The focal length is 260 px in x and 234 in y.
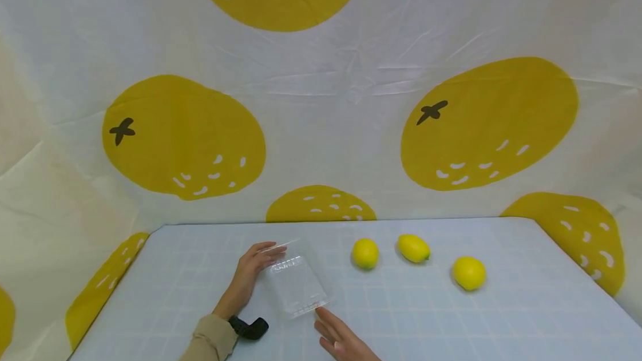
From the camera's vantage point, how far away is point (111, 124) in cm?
47.2

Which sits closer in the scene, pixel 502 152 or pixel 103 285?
pixel 103 285

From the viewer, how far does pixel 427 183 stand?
647mm

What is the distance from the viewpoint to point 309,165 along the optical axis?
0.60 meters

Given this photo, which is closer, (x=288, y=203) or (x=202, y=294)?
(x=202, y=294)

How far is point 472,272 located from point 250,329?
1.491ft

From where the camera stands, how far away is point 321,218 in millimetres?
742

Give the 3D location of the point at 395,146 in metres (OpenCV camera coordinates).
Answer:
(0.158, -0.082, 0.574)

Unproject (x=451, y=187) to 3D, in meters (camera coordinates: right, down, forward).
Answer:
(0.315, 0.018, 0.659)

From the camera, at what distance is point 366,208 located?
2.323 feet

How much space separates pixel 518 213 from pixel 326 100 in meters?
0.60

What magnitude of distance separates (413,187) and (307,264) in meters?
0.33

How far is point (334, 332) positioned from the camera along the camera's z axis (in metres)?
0.45

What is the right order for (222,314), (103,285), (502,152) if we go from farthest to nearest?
(502,152) > (103,285) > (222,314)

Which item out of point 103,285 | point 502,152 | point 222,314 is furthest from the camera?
point 502,152

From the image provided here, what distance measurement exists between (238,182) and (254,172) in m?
0.05

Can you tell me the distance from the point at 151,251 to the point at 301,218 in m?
0.38

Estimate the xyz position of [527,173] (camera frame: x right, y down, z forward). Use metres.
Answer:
(0.482, -0.017, 0.642)

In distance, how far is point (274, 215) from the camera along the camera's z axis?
728 millimetres

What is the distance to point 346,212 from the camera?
72.3 cm

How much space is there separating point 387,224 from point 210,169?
0.47 m

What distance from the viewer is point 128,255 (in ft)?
1.87
